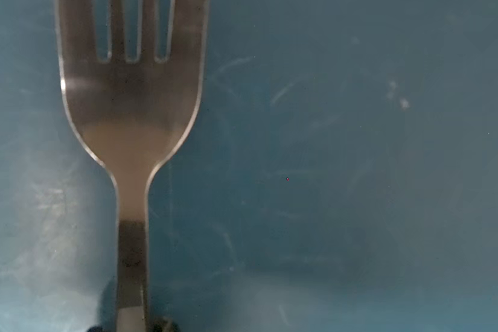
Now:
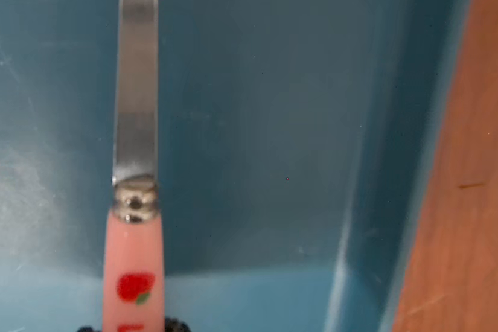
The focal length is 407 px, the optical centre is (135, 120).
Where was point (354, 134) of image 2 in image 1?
out of view
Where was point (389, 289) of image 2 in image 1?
out of view
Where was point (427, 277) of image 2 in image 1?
out of view
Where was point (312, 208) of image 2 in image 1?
out of view
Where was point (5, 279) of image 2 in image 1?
out of view
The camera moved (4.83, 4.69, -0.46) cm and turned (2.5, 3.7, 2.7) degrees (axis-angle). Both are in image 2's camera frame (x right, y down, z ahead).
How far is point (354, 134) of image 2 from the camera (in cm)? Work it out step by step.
Match in image 1: out of view, so can't triangulate
Depth by eye ≈ 10.1 cm
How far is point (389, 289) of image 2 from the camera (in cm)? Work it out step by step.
Match in image 1: out of view, so can't triangulate
Depth by eye ≈ 10.1 cm
